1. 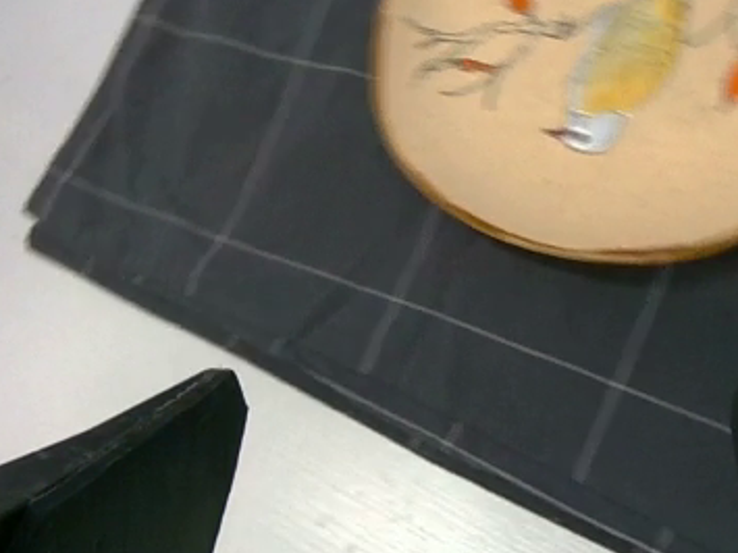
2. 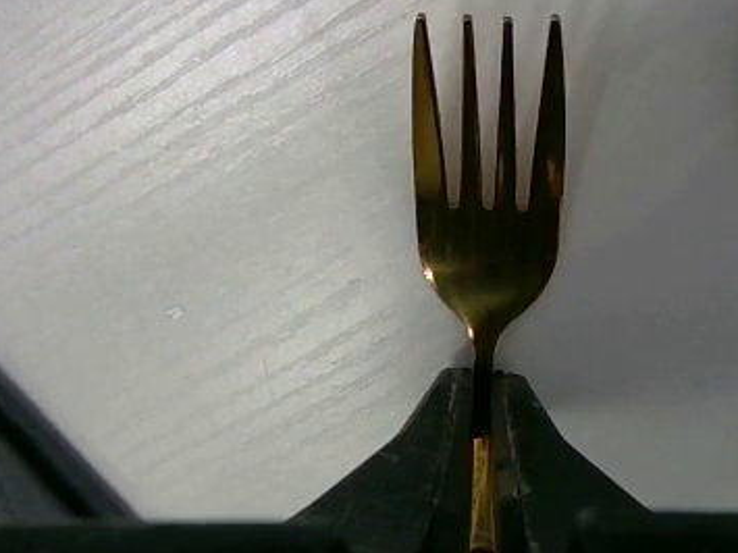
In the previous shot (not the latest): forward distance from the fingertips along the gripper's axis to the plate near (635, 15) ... 0.209 m
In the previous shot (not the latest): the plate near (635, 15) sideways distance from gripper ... right: 0.060 m
